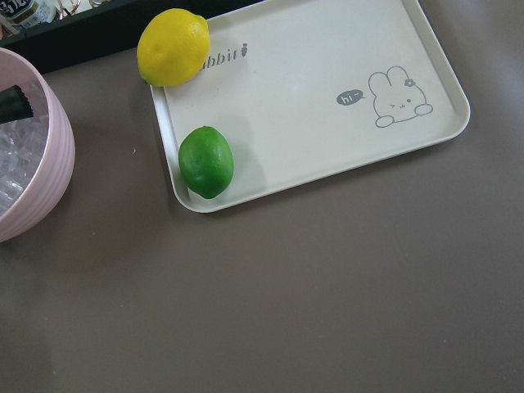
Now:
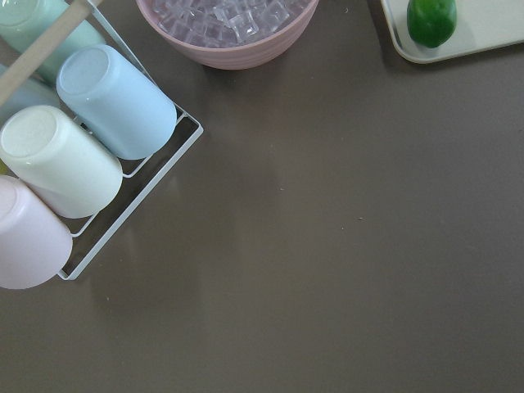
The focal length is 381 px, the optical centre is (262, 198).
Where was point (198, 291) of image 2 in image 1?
out of view
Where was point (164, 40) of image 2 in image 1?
out of view
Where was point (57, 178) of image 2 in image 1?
out of view
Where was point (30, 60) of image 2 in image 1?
out of view
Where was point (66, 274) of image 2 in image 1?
out of view
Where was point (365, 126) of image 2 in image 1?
[148, 289]
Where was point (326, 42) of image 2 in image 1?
[111, 189]
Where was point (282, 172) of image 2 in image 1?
[56, 351]
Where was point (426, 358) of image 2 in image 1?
out of view
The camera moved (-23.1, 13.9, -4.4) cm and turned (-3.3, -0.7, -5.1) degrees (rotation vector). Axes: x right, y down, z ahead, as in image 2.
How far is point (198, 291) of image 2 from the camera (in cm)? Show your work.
In image 1: out of view, so can't triangulate
Depth by eye ≈ 40.8 cm
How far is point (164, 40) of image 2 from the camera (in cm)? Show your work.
In image 1: out of view, so can't triangulate
Depth by eye ≈ 47.8 cm
